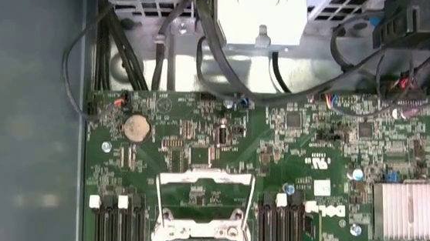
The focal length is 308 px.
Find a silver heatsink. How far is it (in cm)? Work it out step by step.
Pixel: (405, 208)
Opposite edges: (405, 182), (406, 240)
Span in the image = √((406 − 405)² + (240 − 182)²) = 58 px
Actual span ≈ 4.4 cm
Distance = focal length × actual span / span in the image = 308 × 4.4 / 58 = 23.4 cm
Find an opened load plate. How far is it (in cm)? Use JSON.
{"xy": [206, 177], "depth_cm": 23.2}
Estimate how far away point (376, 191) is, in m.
0.235
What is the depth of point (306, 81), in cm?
25.7
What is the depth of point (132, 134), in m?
0.233
